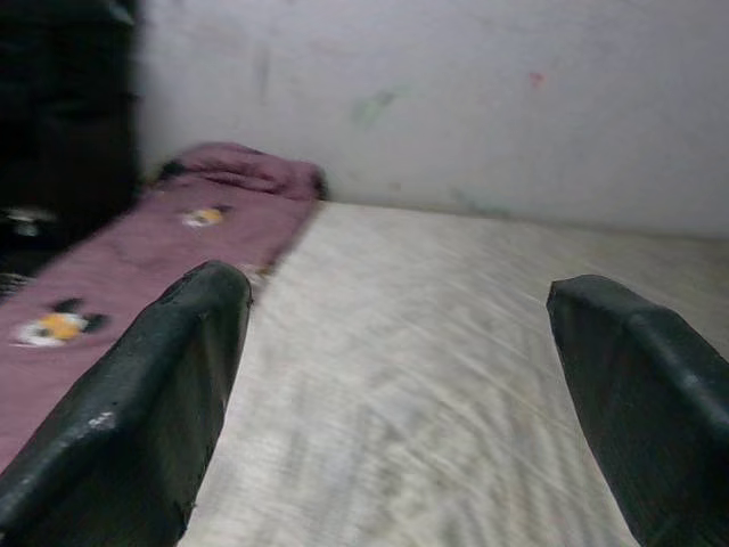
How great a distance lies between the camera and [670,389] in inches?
2.54

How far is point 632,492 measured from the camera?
0.075 m

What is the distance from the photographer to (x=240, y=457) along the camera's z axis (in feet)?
1.876

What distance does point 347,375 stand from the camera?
0.715 m

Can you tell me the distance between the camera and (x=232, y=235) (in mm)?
1054

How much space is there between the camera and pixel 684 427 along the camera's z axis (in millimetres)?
62

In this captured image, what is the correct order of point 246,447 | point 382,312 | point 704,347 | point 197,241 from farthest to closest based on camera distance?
1. point 197,241
2. point 382,312
3. point 246,447
4. point 704,347

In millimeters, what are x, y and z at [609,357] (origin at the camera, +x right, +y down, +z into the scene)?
(42, 15, 80)

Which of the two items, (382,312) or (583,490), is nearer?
(583,490)

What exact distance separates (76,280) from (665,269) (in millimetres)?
1299

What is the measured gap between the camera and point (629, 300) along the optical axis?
82 millimetres

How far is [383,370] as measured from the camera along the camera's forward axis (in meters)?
0.730

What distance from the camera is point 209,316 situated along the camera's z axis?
0.075m

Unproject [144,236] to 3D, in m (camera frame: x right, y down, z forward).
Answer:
(-0.491, -0.072, 1.023)

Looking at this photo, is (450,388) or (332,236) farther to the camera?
(332,236)

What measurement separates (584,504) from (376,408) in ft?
0.917

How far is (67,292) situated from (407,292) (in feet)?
2.095

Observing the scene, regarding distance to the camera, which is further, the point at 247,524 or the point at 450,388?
the point at 450,388

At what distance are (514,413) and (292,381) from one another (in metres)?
0.328

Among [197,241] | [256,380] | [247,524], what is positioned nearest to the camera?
[247,524]

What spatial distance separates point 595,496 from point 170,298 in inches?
24.76

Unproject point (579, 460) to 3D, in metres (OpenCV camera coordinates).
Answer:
(0.277, 0.249, 0.600)

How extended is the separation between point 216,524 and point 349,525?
142 millimetres
